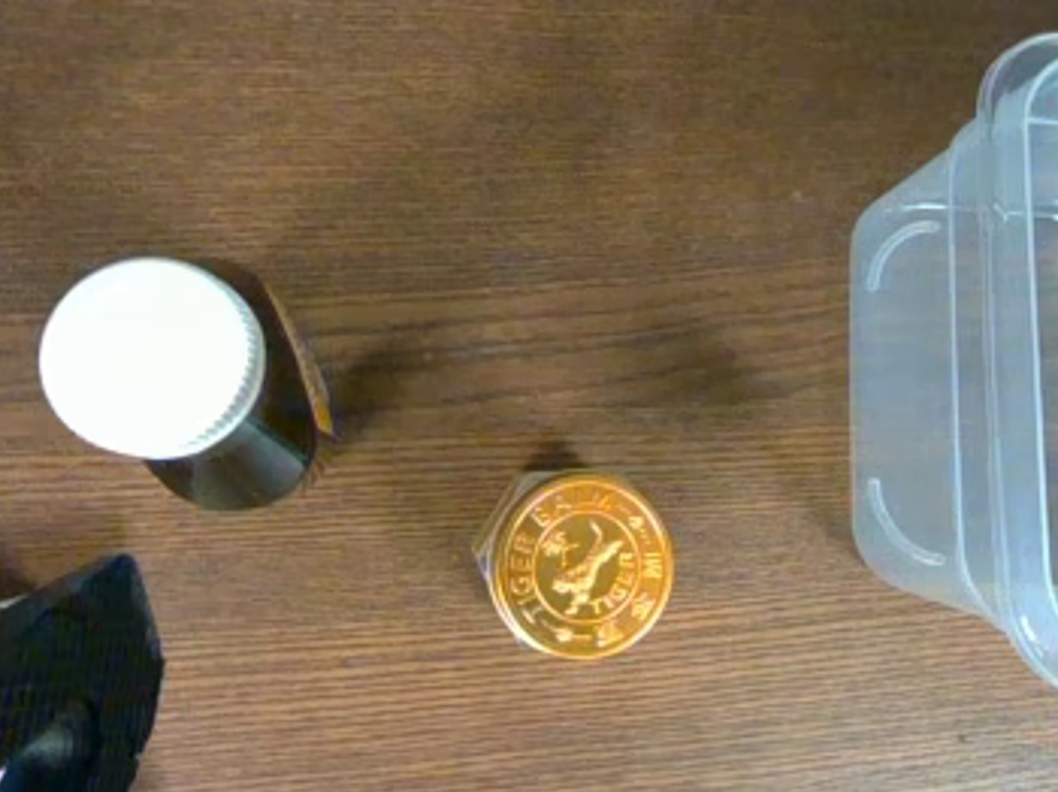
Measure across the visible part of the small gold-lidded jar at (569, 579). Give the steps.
Actual size ≈ 3.8 cm
Opposite edges: (536, 647), (618, 482)
Size in pixels = √((618 - 536)² + (647 - 482)²) = 184 px
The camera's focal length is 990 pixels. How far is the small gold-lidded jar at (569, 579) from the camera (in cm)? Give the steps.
Depth = focal length · actual size / size in pixels = 990 · 3.8 / 184 = 20.4 cm
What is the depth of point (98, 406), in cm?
14.4
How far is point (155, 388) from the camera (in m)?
0.146
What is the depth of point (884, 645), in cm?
27.2
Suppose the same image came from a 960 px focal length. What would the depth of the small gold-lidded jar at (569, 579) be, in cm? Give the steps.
Depth = focal length · actual size / size in pixels = 960 · 3.8 / 184 = 19.8 cm
